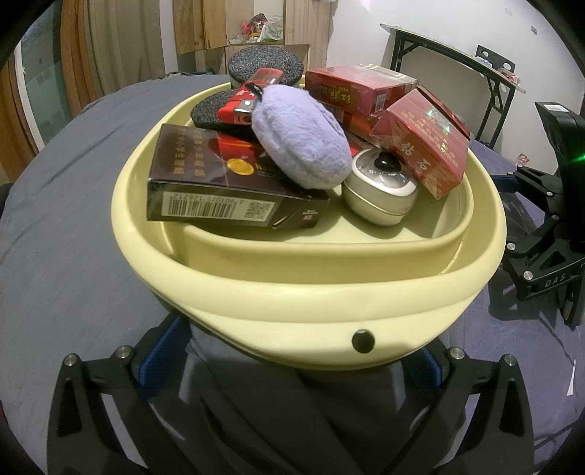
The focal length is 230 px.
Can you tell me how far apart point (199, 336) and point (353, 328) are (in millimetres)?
64

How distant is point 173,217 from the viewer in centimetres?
7.8

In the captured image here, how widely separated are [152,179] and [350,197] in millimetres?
90

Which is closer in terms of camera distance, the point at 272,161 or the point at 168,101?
the point at 272,161

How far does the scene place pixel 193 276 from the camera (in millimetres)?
63

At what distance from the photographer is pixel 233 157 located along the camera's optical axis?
90mm

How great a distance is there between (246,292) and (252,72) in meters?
0.170

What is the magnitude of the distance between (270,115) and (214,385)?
0.360 ft

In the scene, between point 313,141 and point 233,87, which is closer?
point 313,141

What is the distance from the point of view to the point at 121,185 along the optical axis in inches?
3.37

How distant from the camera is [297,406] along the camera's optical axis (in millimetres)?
64

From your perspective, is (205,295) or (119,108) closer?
(205,295)

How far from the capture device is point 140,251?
67 mm

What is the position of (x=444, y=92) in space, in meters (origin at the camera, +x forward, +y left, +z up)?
(1.175, -1.213, 1.145)

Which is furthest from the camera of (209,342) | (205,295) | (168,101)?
(168,101)

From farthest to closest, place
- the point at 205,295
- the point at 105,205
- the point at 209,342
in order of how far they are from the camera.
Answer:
the point at 105,205
the point at 209,342
the point at 205,295

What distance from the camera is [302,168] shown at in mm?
87

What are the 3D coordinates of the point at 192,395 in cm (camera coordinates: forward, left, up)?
(6.6, 3.9, -6.3)

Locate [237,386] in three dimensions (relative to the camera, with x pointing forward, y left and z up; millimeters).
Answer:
(71, 21, -58)

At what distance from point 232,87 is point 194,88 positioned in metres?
0.184

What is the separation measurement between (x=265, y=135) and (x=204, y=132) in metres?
0.035

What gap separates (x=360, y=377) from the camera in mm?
73

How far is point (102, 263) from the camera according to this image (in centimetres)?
9.9
